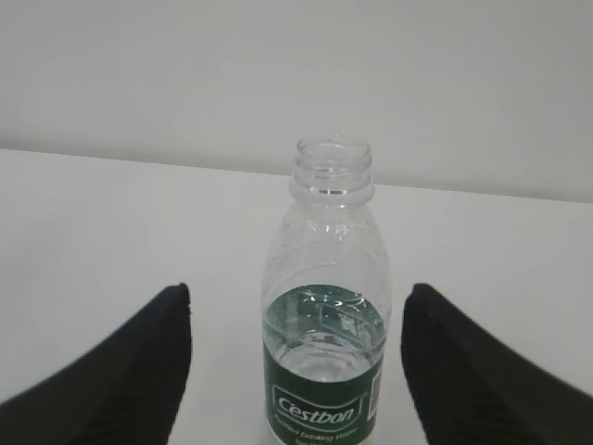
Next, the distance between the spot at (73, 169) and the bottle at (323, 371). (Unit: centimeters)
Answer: Around 42.6cm.
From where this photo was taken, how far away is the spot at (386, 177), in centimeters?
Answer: Around 50.6cm.
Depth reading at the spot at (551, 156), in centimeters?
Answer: Around 46.1cm.
